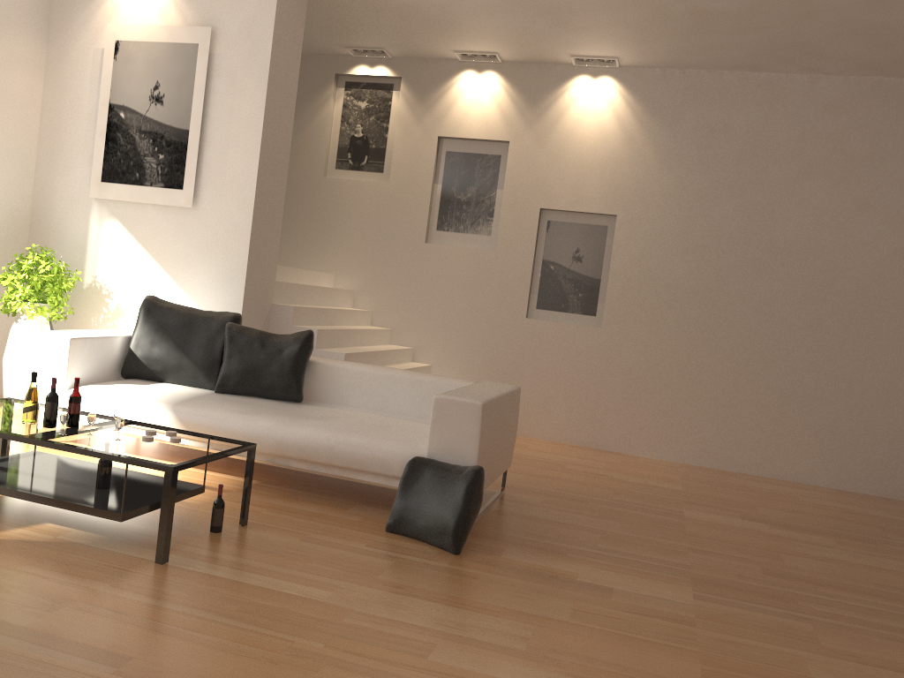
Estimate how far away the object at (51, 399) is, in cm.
380.1
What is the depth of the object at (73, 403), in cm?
387.7
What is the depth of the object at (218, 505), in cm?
386.8
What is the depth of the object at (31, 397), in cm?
382.4
